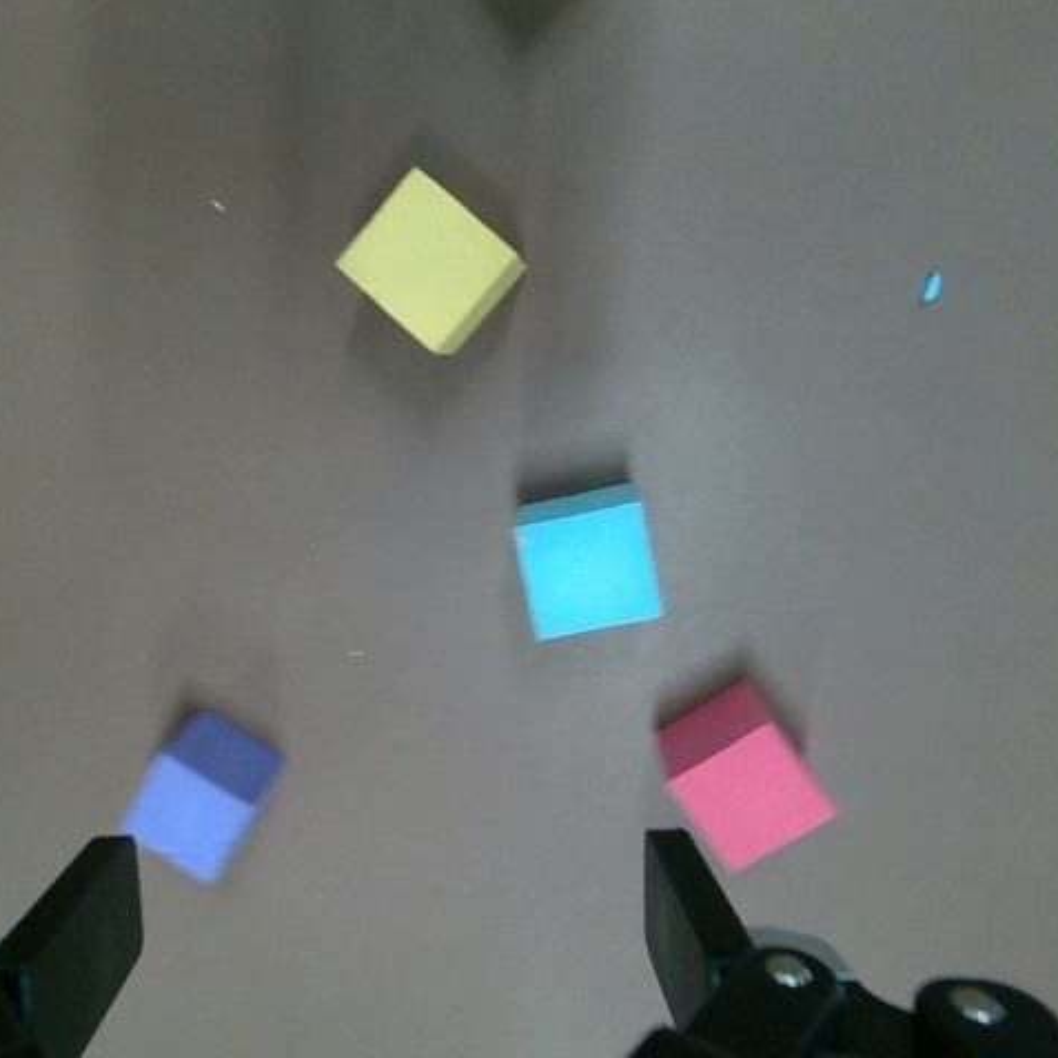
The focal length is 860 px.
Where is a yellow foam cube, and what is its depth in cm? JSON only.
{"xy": [429, 260], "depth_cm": 39.0}
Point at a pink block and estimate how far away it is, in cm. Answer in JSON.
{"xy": [739, 779], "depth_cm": 42.0}
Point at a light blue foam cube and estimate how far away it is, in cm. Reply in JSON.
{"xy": [207, 786], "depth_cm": 46.4}
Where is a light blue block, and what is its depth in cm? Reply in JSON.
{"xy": [582, 546], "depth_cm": 40.9}
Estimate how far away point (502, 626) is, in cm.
48.2
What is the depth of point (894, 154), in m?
0.408
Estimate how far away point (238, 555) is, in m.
0.495
